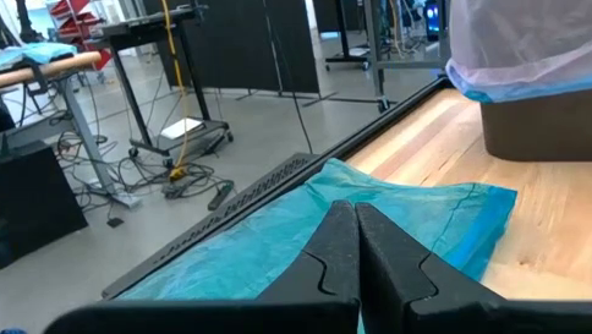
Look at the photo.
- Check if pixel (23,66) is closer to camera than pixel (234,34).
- yep
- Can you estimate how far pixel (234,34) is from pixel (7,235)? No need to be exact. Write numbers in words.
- two hundred forty centimetres
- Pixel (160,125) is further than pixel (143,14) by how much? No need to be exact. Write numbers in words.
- sixty-eight centimetres
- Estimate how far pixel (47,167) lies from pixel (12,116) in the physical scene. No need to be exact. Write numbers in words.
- thirty-six centimetres
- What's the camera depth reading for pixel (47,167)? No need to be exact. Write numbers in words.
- two hundred thirteen centimetres
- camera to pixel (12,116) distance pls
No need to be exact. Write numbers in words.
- two hundred twenty-one centimetres
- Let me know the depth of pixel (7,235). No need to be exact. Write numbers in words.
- two hundred ten centimetres
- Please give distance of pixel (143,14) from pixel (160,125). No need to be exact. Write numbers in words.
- ninety-five centimetres
